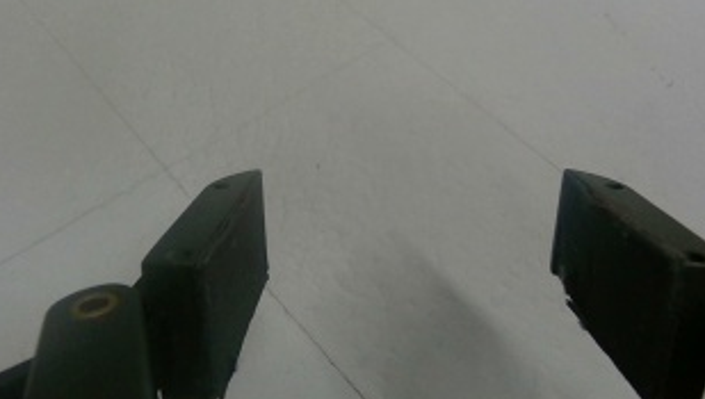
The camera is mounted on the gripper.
> What depth would a depth sensor at the camera report for the spot at [352, 329]? [metres]
0.124 m.
> What's the z-distance of the spot at [535, 352] from the camera? [metres]
0.126 m.
> distance from camera to the spot at [441, 224]? [metres]
0.142 m.
